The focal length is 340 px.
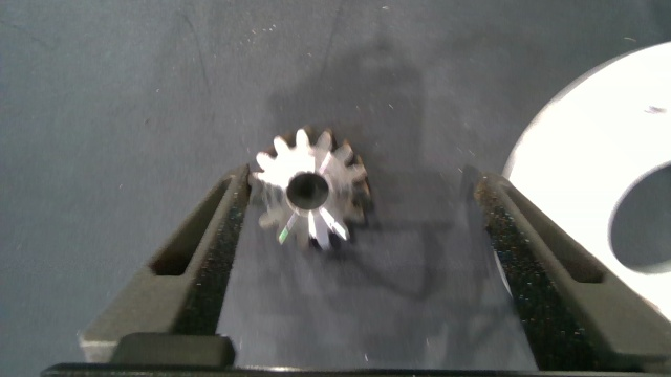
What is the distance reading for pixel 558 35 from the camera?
0.129 m

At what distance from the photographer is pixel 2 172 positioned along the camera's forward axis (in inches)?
5.68

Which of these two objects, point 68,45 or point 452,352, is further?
point 452,352

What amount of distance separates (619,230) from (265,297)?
0.159 meters

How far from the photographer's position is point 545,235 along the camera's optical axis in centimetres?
9.1

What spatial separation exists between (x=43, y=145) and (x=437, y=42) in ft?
0.546

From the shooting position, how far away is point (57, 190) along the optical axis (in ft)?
0.478

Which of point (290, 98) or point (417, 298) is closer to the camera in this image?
point (290, 98)

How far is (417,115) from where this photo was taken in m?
0.136

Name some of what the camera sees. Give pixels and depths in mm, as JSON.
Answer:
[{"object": "loose gear", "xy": [309, 192], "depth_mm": 121}]

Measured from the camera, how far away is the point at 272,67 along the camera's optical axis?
0.133 m

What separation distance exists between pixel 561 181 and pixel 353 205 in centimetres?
8.7

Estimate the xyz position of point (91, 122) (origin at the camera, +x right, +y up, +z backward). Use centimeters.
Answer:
(-10.0, 2.7, -13.9)

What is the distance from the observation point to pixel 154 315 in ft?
0.214

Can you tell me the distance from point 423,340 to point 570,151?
0.105 metres

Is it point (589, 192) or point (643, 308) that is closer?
point (643, 308)

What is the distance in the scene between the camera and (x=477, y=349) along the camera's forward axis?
162mm

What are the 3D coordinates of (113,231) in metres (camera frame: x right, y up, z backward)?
(-0.098, -0.019, -0.150)
